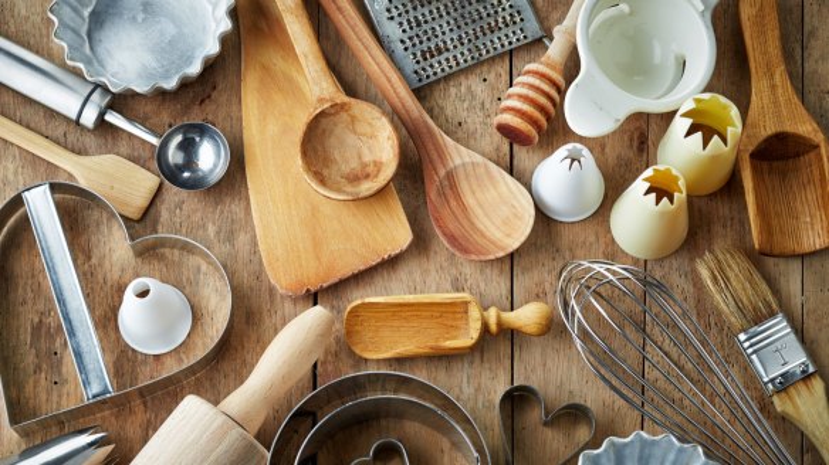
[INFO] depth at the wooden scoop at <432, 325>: 87.2 cm
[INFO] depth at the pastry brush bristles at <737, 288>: 86.6 cm
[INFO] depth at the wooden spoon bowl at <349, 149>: 88.7 cm
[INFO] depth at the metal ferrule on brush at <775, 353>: 85.8 cm
